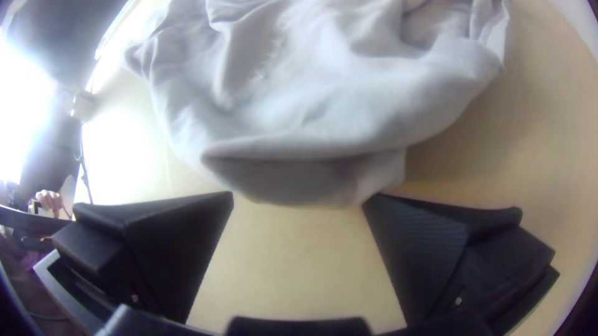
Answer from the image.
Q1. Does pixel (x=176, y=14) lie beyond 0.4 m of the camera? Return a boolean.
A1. False

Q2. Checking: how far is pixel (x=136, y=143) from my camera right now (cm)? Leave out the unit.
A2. 22.0

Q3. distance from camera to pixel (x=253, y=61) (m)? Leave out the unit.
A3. 0.135

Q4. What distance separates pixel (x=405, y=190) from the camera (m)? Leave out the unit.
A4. 0.123

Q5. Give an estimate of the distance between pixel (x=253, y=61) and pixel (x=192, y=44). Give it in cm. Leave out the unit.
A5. 8.5

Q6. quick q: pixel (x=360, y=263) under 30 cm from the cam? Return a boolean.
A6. True

